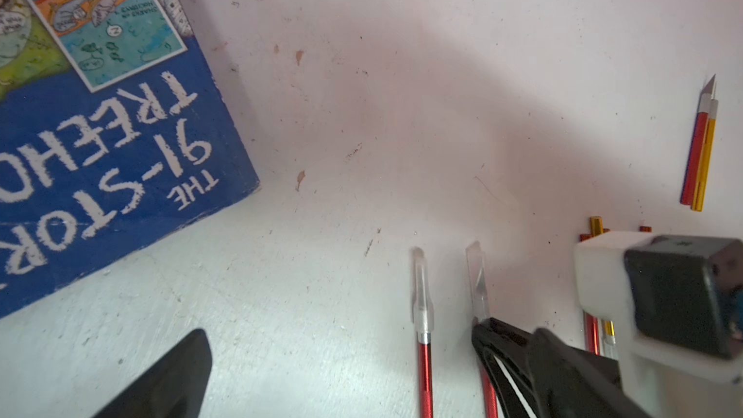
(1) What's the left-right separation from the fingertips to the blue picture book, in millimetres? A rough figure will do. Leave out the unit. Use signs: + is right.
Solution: -113
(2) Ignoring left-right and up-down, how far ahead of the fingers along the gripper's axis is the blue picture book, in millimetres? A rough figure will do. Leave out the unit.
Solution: 45
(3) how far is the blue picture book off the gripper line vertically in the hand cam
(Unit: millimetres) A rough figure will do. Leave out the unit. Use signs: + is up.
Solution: +43
